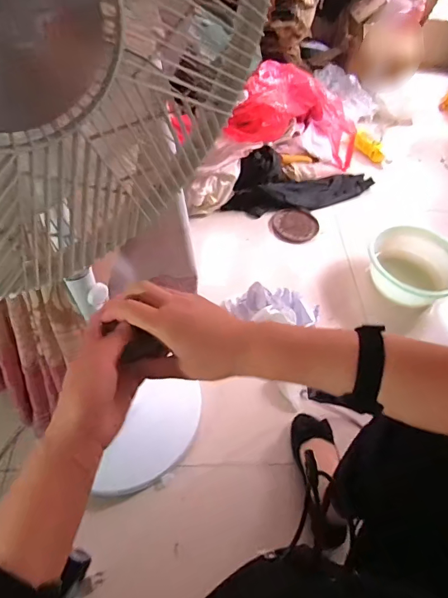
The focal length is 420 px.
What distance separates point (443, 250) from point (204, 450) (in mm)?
791

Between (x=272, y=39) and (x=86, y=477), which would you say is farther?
(x=272, y=39)

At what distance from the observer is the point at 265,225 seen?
1294mm

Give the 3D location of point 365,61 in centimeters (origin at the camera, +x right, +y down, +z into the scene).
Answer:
(60.9, -102.3, 170.4)

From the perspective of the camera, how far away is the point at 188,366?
15.45 inches

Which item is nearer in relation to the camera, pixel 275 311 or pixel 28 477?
pixel 28 477

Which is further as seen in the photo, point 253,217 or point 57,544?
point 253,217

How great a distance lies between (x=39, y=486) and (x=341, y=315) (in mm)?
927

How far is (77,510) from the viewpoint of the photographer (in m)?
0.355

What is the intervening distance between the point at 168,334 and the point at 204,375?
50 mm

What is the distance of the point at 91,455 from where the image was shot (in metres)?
0.366

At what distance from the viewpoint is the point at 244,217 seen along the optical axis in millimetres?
1292

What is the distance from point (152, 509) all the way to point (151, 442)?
0.114m

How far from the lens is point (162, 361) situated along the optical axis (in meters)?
0.427

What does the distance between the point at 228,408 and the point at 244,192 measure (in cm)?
67.4

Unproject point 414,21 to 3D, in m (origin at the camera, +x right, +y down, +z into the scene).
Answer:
(0.773, -1.121, 1.581)

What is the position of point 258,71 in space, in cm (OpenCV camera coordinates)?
(11.7, -75.8, 133.1)

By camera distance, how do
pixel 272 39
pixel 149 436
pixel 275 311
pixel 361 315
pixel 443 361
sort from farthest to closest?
pixel 272 39 → pixel 361 315 → pixel 275 311 → pixel 149 436 → pixel 443 361

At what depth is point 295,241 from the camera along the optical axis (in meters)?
1.278

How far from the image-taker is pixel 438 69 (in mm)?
1756

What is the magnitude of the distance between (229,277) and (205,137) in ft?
2.964

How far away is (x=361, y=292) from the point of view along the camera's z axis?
1.144 m

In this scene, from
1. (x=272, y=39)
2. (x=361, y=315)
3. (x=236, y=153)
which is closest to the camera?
(x=361, y=315)
